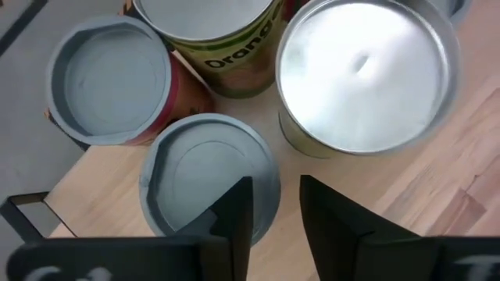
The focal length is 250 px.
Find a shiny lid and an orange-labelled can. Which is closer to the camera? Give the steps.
Shiny lid: pixel (362, 74), depth ≈ 9.4 cm
Orange-labelled can: pixel (227, 54), depth ≈ 11.8 cm
Depths: 9.4 < 11.8
Closer to the camera: shiny lid
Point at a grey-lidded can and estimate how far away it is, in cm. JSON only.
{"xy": [203, 176], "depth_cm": 11.3}
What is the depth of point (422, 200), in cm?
31.6
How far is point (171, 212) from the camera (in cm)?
11.2
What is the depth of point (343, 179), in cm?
18.4
